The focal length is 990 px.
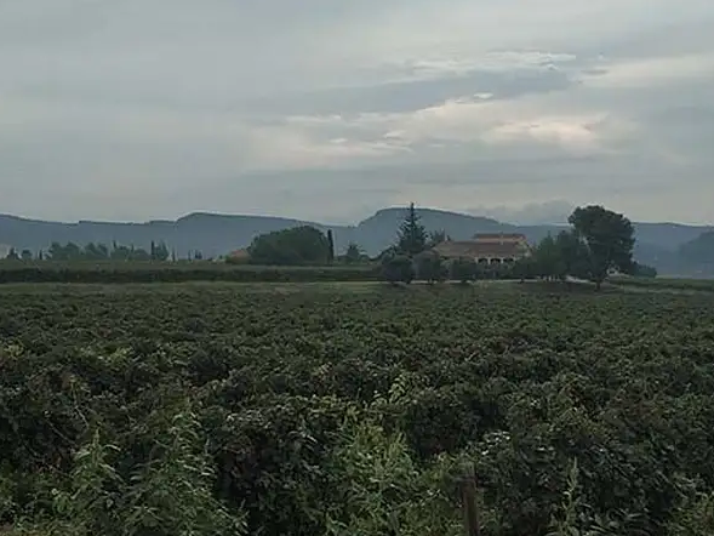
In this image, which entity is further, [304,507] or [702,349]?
[702,349]

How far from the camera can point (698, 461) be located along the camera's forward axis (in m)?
9.59

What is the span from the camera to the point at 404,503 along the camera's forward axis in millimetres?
8341

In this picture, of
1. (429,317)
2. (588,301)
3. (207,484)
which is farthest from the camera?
(588,301)

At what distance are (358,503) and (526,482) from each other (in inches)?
90.8

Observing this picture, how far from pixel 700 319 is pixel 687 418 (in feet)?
132

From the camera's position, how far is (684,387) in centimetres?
1783

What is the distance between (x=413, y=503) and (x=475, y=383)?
7.98m

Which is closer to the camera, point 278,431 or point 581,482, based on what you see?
point 581,482

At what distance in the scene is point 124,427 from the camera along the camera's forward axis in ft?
35.3

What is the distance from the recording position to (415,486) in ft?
30.0

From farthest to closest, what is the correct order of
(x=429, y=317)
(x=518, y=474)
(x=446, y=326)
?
(x=429, y=317)
(x=446, y=326)
(x=518, y=474)

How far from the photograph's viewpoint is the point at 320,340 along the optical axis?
24147 mm

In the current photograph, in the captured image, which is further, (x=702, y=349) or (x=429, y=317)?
(x=429, y=317)

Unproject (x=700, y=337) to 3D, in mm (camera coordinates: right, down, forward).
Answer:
(10964, 2228, 30983)

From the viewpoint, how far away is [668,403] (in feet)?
38.8

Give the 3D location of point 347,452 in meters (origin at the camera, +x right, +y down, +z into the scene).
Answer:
(-0.10, 1.92, 10.22)

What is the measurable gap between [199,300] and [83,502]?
156 ft

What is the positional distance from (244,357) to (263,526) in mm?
9219

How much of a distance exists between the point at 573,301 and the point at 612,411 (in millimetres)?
62971

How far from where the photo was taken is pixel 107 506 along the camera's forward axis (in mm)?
8621

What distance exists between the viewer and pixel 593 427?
8.20m

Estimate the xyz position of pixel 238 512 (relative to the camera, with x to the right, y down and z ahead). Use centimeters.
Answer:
(-114, 235, 953)
